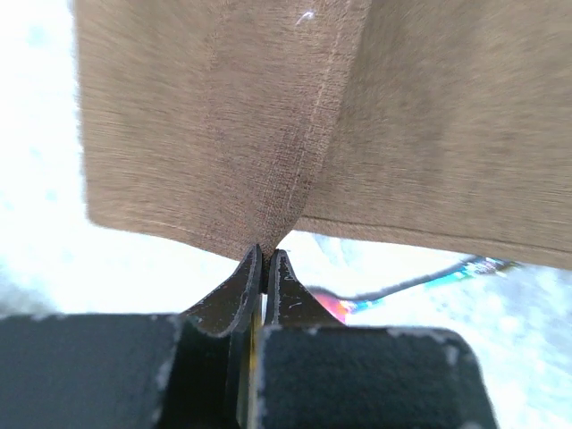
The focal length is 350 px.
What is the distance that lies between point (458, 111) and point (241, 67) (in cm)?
11.5

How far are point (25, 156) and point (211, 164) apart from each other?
0.407 feet

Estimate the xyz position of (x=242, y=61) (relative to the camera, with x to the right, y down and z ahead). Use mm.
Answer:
(-22, -81, 181)

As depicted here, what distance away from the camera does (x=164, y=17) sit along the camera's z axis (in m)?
0.18

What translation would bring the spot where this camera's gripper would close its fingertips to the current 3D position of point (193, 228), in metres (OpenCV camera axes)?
(-0.048, -0.011, 0.058)

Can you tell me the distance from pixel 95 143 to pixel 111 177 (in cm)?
2.2

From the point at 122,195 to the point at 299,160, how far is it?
112 millimetres

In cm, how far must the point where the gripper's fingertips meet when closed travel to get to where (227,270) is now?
8.4

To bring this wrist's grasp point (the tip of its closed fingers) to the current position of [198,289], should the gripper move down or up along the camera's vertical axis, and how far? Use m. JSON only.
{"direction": "down", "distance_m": 0.031}

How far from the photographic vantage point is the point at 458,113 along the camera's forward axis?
0.18 metres

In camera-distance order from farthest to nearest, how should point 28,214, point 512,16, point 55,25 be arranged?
point 28,214 > point 55,25 > point 512,16

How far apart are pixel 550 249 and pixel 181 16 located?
23.8 cm

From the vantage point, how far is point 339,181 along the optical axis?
0.651 ft

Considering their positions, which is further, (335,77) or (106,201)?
(106,201)

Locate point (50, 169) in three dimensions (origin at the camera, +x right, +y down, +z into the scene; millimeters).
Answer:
(-148, -30, 218)

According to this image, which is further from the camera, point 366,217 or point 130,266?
point 130,266

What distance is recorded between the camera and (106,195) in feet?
0.70

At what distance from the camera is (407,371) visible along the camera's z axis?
3.1 centimetres

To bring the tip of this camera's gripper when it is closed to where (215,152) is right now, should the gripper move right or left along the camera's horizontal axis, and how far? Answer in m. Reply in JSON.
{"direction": "left", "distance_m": 0.032}

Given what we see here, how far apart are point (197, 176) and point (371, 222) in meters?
0.10

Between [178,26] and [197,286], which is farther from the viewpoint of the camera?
[197,286]

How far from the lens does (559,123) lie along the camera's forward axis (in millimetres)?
176

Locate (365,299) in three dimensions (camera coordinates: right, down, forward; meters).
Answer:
(0.051, 0.052, 0.220)

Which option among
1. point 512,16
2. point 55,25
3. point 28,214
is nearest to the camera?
point 512,16

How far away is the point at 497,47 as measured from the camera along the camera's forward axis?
16.8 cm

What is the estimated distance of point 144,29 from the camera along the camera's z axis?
0.18m

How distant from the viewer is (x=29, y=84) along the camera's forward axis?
202 mm
